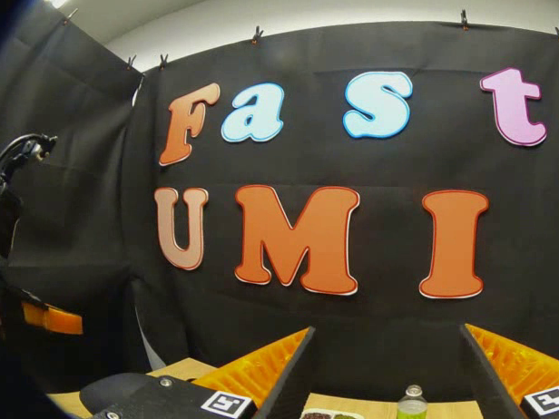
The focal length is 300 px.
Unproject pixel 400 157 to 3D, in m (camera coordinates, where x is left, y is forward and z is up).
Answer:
(-0.298, 0.672, 0.150)

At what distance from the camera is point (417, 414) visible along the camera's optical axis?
1.213 ft

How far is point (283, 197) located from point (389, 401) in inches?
28.21

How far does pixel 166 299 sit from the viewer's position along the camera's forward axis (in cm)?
96.7

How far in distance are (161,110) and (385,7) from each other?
1.278 metres

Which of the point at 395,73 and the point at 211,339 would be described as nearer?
the point at 395,73

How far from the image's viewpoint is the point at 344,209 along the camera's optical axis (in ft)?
2.345

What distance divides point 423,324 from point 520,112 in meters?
0.714

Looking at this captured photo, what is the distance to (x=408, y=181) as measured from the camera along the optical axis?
65.5 cm

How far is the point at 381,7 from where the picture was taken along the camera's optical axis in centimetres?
117.1

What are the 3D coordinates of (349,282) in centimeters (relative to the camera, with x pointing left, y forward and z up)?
(-16.7, 69.4, -20.8)

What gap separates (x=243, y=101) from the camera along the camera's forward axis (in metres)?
0.870

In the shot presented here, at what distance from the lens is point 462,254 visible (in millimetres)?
577

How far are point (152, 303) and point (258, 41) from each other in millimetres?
1101

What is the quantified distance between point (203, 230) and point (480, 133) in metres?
0.862

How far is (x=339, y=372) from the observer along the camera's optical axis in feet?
2.258

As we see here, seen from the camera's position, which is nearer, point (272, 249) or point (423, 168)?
point (423, 168)

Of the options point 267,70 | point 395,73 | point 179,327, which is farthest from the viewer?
point 179,327

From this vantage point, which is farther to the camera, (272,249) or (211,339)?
(211,339)

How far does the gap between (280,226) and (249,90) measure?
0.497 metres

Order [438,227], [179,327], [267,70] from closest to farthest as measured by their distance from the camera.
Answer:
[438,227] < [267,70] < [179,327]

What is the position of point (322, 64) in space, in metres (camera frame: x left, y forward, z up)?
(-0.100, 0.808, 0.511)

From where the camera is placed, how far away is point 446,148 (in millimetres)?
624
